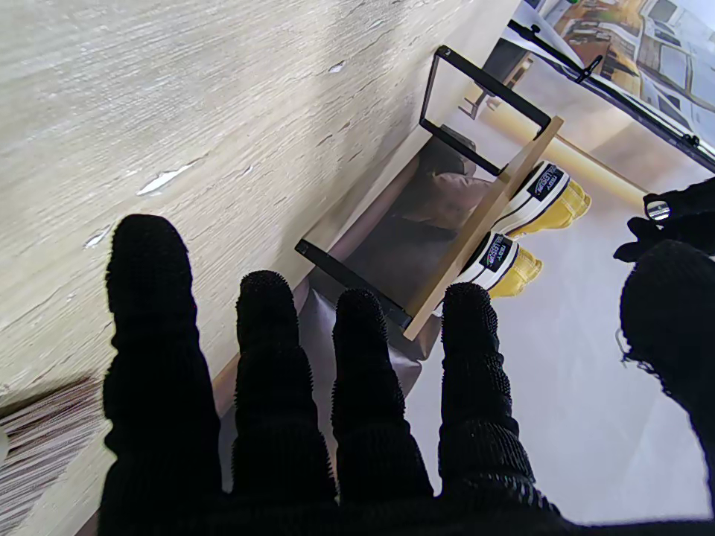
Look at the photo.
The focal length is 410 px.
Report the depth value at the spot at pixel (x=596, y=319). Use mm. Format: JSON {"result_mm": 742}
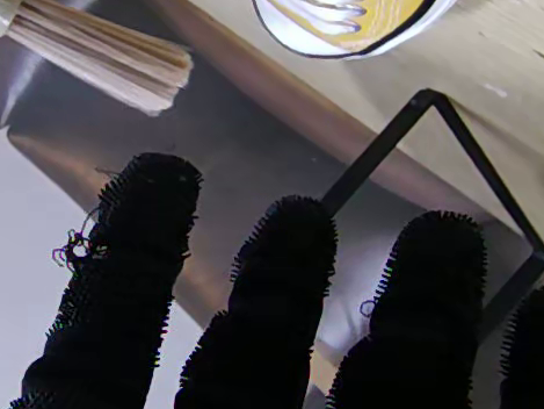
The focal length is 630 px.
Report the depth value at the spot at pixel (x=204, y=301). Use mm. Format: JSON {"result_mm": 550}
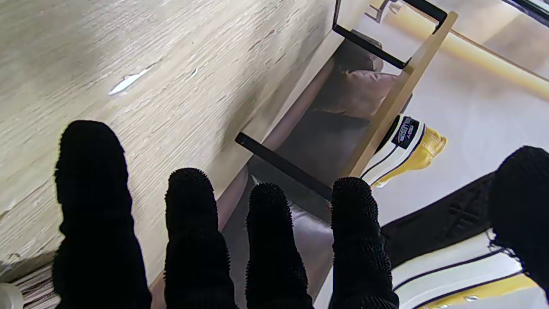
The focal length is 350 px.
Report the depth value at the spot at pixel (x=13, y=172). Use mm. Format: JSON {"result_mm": 148}
